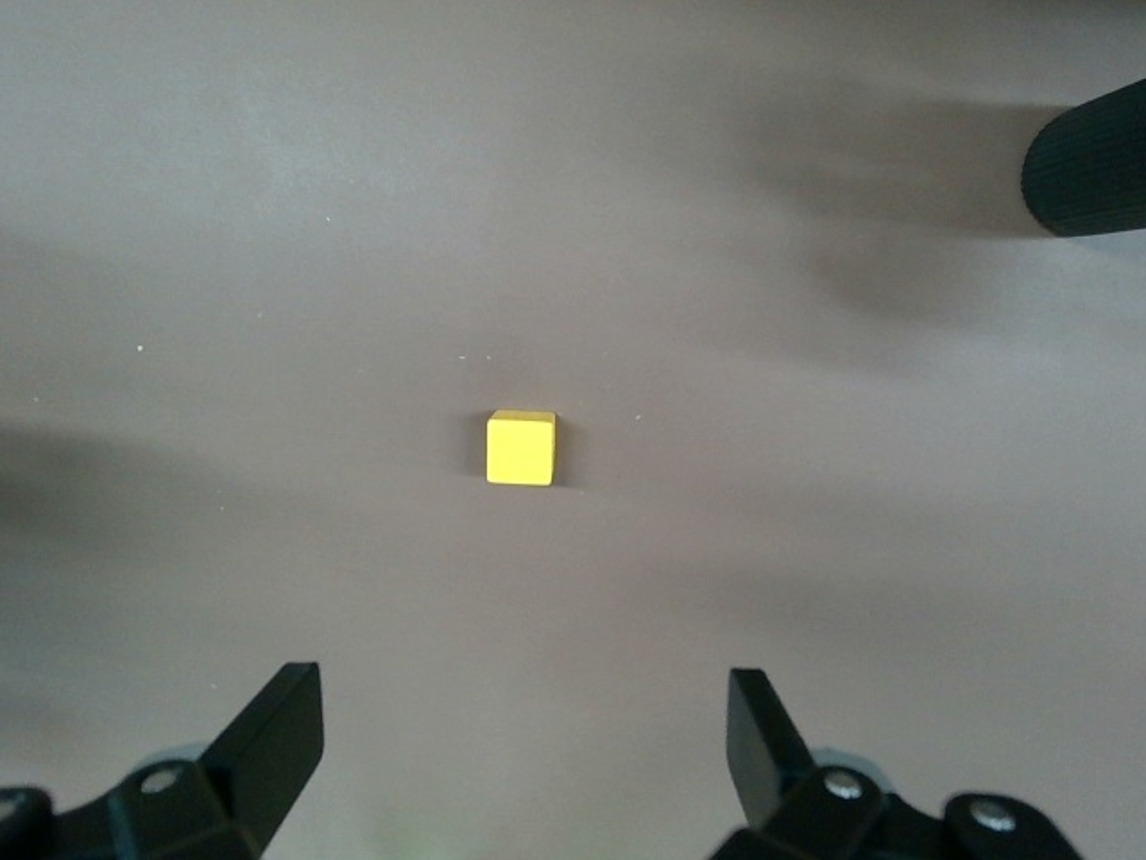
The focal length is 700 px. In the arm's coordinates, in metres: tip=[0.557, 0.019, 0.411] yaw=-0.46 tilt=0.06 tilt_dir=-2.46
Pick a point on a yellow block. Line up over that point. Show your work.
Yellow block: at (520, 438)
Where the gripper would land: (570, 422)
Offset right in the picture ≈ -0.036 m
Offset up in the picture ≈ -0.004 m
Picture right, in the arm's axes = (cos(yaw), sin(yaw)) = (cos(-0.46), sin(-0.46)) = (0.896, -0.444)
Picture up, in the arm's axes = (-sin(yaw), cos(yaw)) = (0.444, 0.896)
Move = offset right × picture right + offset up × picture up = -0.036 × (0.896, -0.444) + (-0.004) × (0.444, 0.896) = (-0.034, 0.012) m
Goal = tip + move = (0.557, 0.019) + (-0.034, 0.012) = (0.523, 0.031) m
Length of the move = √((-0.034)² + 0.012²) = 0.036 m
Already lined up (within 0.02 m)? 0.036 ≥ 0.02, so no
